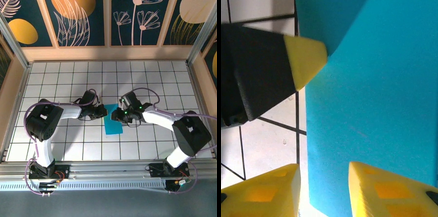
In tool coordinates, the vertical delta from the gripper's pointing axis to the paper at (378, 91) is 22 mm up.
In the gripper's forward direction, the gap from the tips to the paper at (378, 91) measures 49 mm.
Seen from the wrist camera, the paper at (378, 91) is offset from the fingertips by 37 mm to the right.
